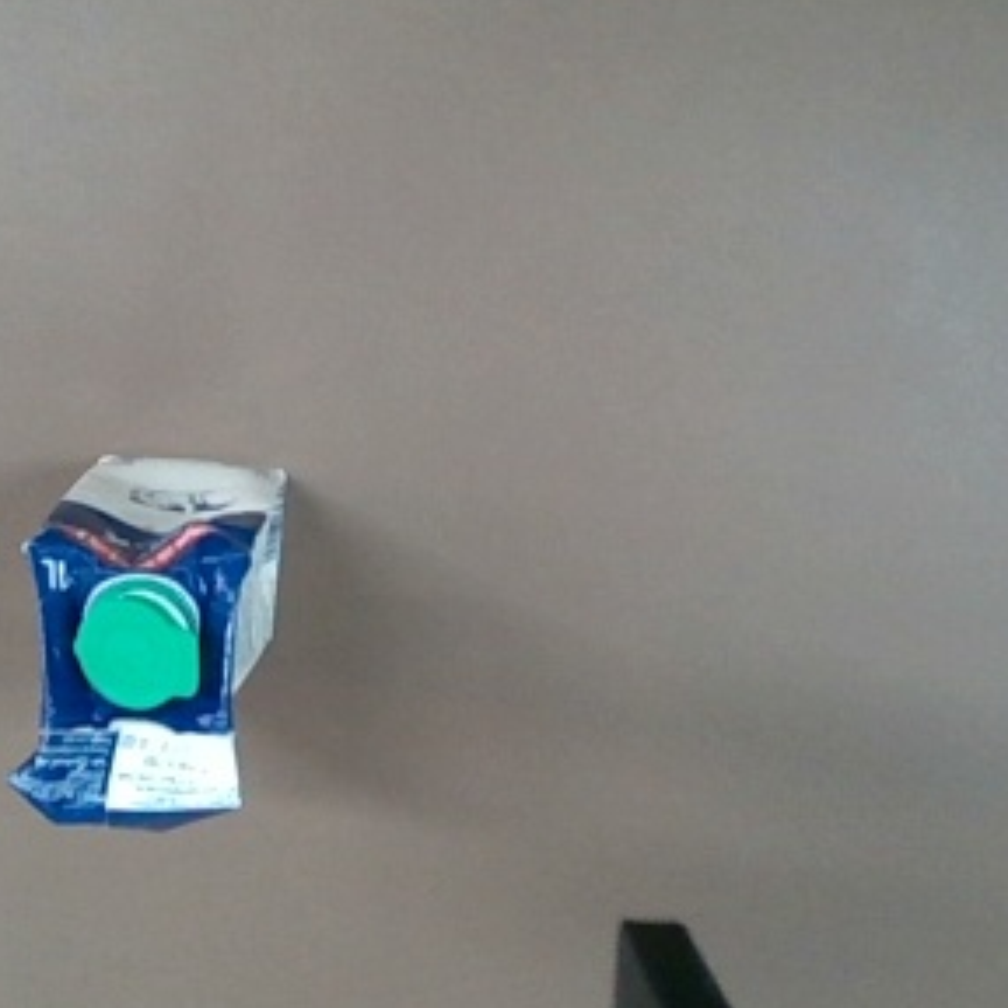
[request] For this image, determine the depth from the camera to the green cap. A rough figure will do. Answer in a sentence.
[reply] The green cap sits 13 in from the camera.
